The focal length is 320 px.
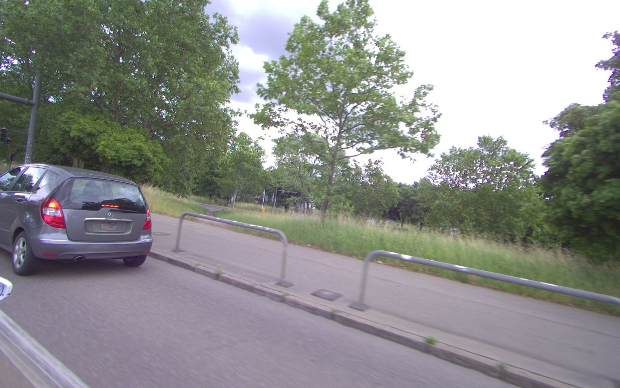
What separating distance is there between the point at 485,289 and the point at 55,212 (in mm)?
7871

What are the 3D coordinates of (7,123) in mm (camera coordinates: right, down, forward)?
(-27368, -6831, 28731)

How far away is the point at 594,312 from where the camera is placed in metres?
6.08

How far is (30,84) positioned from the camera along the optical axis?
2547 cm

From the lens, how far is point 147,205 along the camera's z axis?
16.7 ft

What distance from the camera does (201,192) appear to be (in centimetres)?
6514

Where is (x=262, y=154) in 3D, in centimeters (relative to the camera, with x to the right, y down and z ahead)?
(-680, -653, 4452)

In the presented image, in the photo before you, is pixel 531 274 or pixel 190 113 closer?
pixel 531 274

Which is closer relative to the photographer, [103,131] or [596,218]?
[596,218]

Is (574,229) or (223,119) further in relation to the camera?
(223,119)

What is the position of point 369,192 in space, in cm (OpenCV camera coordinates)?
(945, -154, 5190)

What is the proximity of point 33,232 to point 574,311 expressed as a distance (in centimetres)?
911

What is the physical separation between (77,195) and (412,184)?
70.2m

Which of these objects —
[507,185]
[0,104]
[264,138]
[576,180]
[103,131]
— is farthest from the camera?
[507,185]

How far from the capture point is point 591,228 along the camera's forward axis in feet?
27.4

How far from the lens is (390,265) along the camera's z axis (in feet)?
27.3

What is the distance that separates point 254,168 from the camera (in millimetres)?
44584

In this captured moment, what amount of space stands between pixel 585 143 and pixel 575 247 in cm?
275

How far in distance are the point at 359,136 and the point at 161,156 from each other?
40.3ft

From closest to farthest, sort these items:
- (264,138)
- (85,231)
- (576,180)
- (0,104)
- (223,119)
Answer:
(85,231), (576,180), (264,138), (223,119), (0,104)

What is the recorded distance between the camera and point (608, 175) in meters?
7.05

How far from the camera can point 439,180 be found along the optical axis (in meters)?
40.6

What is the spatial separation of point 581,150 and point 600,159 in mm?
525
